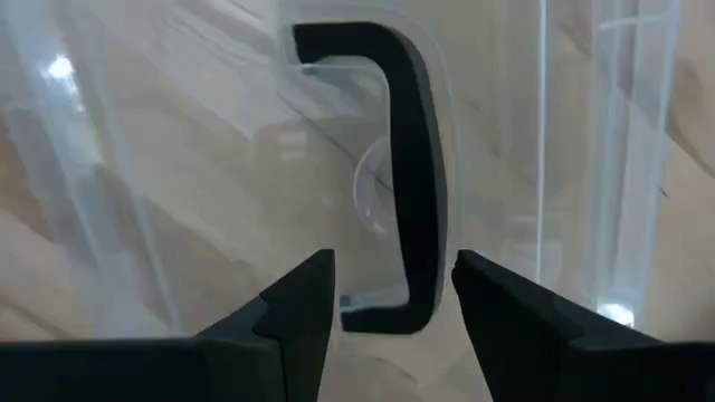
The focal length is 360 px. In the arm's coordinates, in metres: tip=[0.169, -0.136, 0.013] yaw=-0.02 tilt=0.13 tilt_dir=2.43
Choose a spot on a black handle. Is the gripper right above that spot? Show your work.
Black handle: pixel (365, 39)
Where the gripper would land: (399, 243)
Error right in the image: about -0.012 m
Error up in the image: about 0.066 m
Image right, in the arm's axes = (cos(yaw), sin(yaw)) = (cos(-0.02), sin(-0.02)) = (1.000, -0.020)
Image up, in the arm's axes = (-sin(yaw), cos(yaw)) = (0.020, 1.000)
Move = error right * image right + error up * image up = -0.012 * (1.000, -0.020) + 0.066 * (0.020, 1.000) = (-0.011, 0.066) m
Target = tip + move = (0.169, -0.136) + (-0.011, 0.066) = (0.158, -0.070) m
Distance to move = sqrt((-0.011)^2 + 0.066^2) = 0.067 m
Lined up (within 0.02 m)? 0.067 >= 0.02, so no
